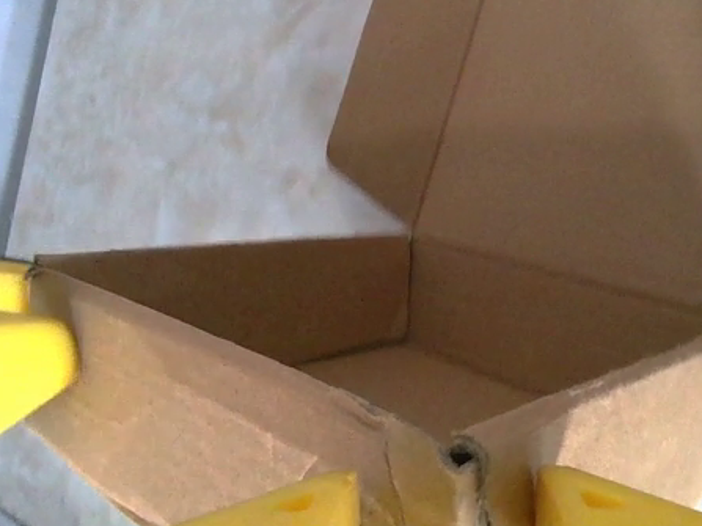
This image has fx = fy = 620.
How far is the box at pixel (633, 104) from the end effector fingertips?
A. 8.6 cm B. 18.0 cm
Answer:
B
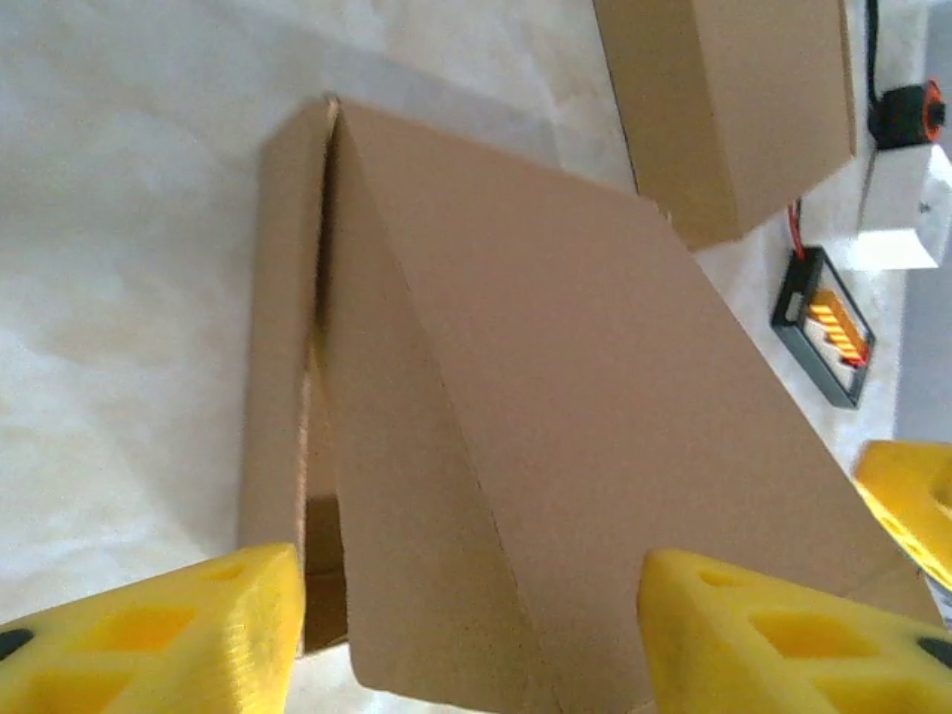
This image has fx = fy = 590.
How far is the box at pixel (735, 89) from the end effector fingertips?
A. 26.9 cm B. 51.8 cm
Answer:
A
